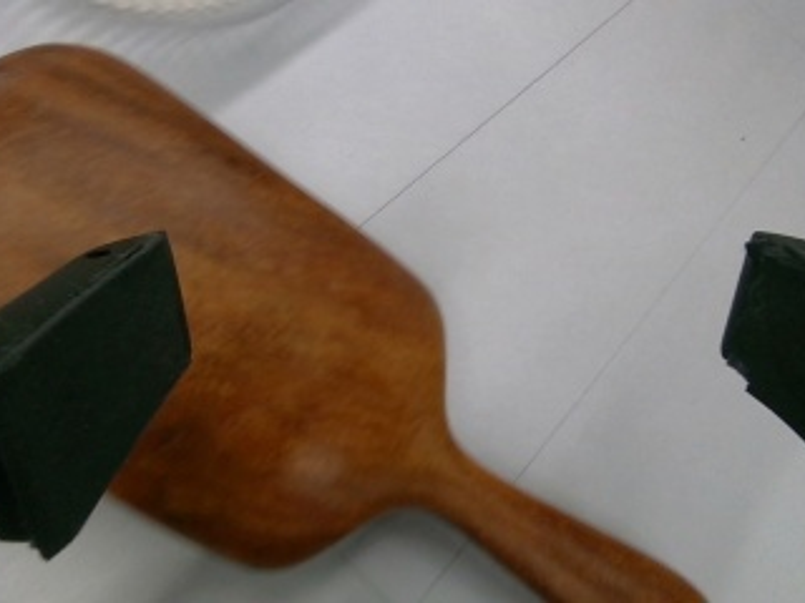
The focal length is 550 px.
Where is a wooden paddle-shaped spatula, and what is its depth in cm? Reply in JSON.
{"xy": [54, 159], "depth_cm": 11.3}
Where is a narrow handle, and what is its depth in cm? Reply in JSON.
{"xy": [574, 561], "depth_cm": 14.4}
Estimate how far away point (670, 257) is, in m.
0.206
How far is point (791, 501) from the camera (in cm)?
18.5
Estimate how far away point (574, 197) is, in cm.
20.5
